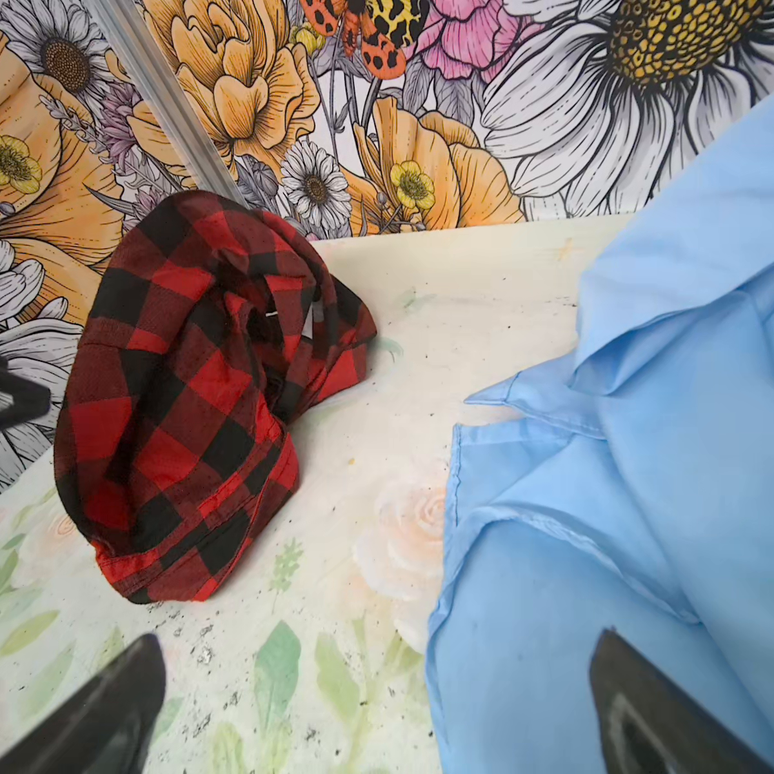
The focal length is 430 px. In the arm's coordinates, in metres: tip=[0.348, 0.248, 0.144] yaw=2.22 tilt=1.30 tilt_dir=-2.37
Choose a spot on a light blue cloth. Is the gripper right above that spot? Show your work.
Light blue cloth: at (740, 436)
Going straight down, the gripper lands at: (500, 769)
Gap right in the picture ≈ 0.117 m
Gap up in the picture ≈ 0.072 m
Picture right, in the arm's axes = (cos(yaw), sin(yaw)) = (cos(2.22), sin(2.22)) = (-0.605, 0.797)
Picture up, in the arm's axes = (-sin(yaw), cos(yaw)) = (-0.797, -0.605)
Move = gap right × picture right + gap up × picture up = 0.117 × (-0.605, 0.797) + 0.072 × (-0.797, -0.605) = (-0.128, 0.050) m
Goal = tip + move = (0.348, 0.248) + (-0.128, 0.050) = (0.220, 0.298) m
Length of the move = √((-0.128)² + 0.050²) = 0.137 m
Lined up (within 0.02 m)? 0.137 ≥ 0.02, so no
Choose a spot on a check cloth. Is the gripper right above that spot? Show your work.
Check cloth: at (198, 402)
Going straight down, the gripper lands at: (500, 769)
Gap right in the picture ≈ -0.182 m
Gap up in the picture ≈ 0.220 m
Picture right, in the arm's axes = (cos(yaw), sin(yaw)) = (cos(2.22), sin(2.22)) = (-0.605, 0.797)
Picture up, in the arm's axes = (-sin(yaw), cos(yaw)) = (-0.797, -0.605)
Move = gap right × picture right + gap up × picture up = -0.182 × (-0.605, 0.797) + 0.220 × (-0.797, -0.605) = (-0.065, -0.278) m
Goal = tip + move = (0.348, 0.248) + (-0.065, -0.278) = (0.283, -0.030) m
Length of the move = √((-0.065)² + (-0.278)²) = 0.285 m
Lined up (within 0.02 m)? 0.285 ≥ 0.02, so no
